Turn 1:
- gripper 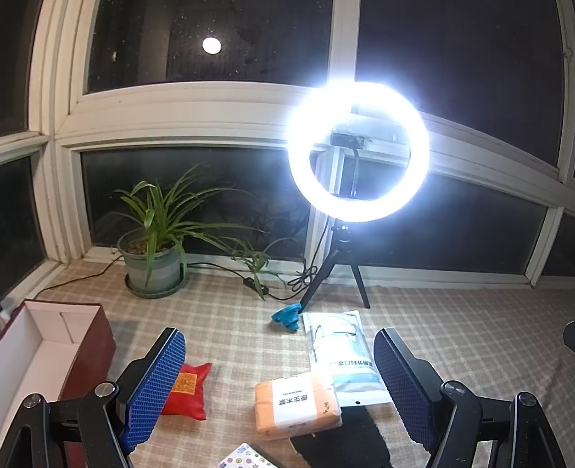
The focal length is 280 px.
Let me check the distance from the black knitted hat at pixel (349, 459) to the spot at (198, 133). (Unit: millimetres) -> Roughly 629 mm.
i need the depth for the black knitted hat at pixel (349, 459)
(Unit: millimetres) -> Roughly 268 mm.
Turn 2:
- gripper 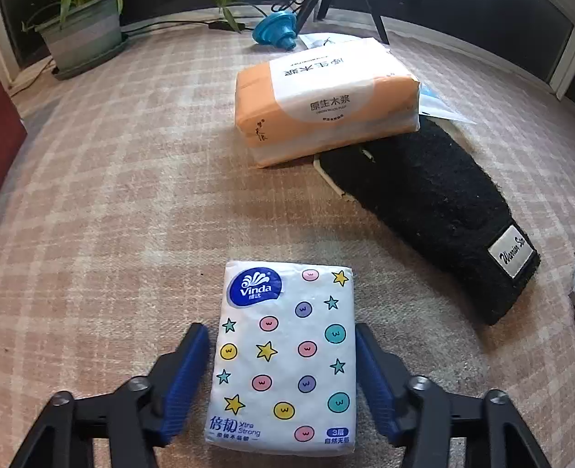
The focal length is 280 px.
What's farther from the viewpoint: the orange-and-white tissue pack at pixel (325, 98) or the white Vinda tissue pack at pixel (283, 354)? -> The orange-and-white tissue pack.
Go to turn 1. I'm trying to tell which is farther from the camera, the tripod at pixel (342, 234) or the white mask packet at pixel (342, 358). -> The tripod.
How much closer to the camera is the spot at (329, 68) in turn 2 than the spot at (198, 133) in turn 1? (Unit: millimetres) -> 403 mm.
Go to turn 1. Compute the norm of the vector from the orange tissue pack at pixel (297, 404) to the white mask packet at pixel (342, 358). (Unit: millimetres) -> Roughly 149 mm.
